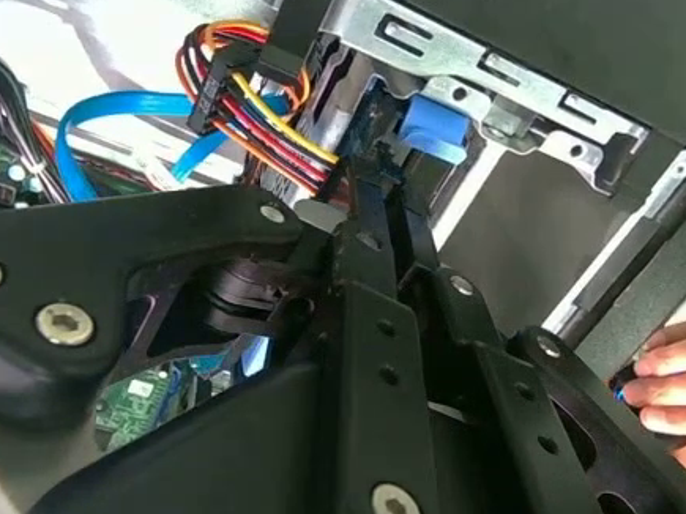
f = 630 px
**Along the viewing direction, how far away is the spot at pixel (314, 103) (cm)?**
20.0 centimetres

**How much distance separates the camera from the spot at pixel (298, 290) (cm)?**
11.1 centimetres

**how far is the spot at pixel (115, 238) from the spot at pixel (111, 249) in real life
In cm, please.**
0.3 centimetres

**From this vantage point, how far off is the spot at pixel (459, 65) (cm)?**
13.6 centimetres

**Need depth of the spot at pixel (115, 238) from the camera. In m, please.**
0.085 metres

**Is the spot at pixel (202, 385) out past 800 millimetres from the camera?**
no

